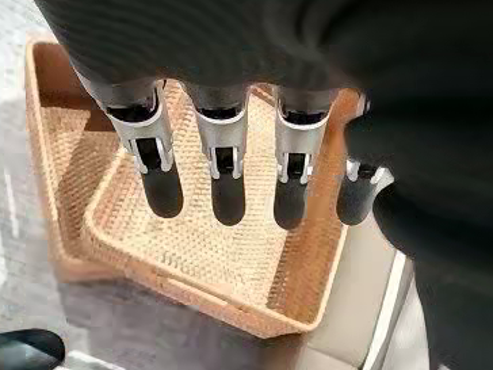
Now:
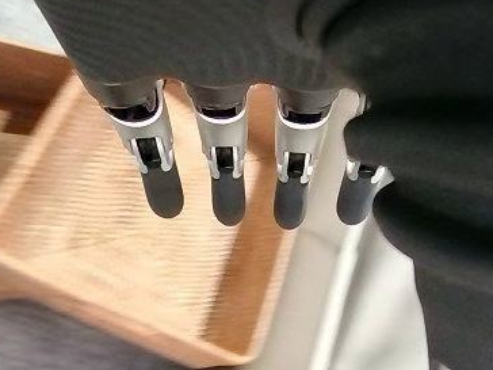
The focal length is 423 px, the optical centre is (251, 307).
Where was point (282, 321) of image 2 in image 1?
[344, 292]
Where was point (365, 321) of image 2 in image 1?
hidden
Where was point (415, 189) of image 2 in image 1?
on the gripper
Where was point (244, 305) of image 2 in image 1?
[307, 278]
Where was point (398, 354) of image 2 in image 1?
hidden
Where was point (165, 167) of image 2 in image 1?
on the gripper
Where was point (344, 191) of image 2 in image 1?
on the gripper
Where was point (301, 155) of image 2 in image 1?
on the gripper
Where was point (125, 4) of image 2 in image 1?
on the gripper
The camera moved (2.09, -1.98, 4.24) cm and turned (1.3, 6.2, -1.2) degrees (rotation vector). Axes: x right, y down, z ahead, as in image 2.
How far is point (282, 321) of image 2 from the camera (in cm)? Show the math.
Same point in image 1: (344, 292)
Lens distortion: small
With the camera's turn undone = (344, 292) rotated by (-1.3, -6.2, 1.2) degrees = (297, 303)
Disparity in y = 303 - 321 = -18 px
Pixels from centre = 303 - 307 = -4 px
Depth = (focal length * move down - pixels from centre * move ahead) / disparity = (423 * (-1.98) - (-4) * 4.24) / (-18) = (-837.54 - (-16.96)) / (-18) = -820.58 / (-18) = 45.6 cm
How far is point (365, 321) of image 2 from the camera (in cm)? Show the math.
Same point in image 1: hidden, so can't triangulate
Depth ≈ 45.9 cm
